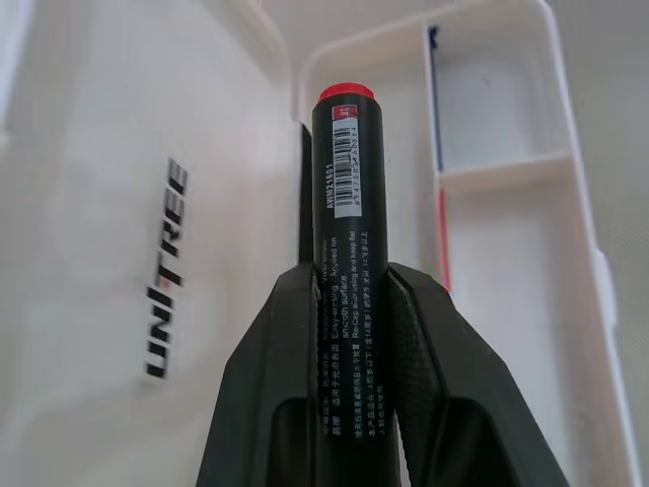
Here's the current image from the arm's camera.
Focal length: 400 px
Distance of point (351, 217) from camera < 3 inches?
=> No
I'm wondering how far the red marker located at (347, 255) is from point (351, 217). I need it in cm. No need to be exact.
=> Estimated: 1 centimetre.
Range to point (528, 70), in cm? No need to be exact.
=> 15 centimetres.
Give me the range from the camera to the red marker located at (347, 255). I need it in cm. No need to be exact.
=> About 9 centimetres.
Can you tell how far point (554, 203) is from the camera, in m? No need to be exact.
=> Around 0.14 metres.
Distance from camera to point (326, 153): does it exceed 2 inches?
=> Yes
